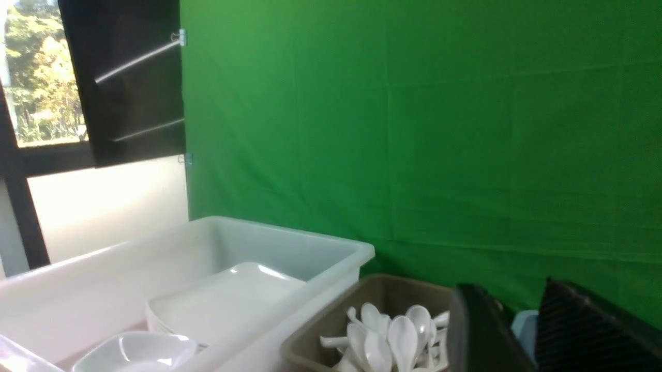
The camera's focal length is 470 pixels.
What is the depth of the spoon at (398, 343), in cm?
65.5
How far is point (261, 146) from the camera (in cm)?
93.2
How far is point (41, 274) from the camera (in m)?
0.689
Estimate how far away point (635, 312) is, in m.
0.651
